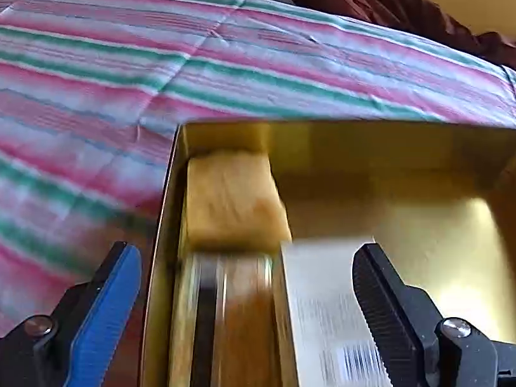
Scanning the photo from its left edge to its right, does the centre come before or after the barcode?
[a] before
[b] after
a
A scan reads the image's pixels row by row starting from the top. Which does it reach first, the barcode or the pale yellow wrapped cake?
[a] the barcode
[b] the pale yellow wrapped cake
b
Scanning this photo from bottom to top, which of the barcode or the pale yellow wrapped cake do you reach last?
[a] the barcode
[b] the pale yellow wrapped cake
b
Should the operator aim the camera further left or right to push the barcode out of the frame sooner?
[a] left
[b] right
a
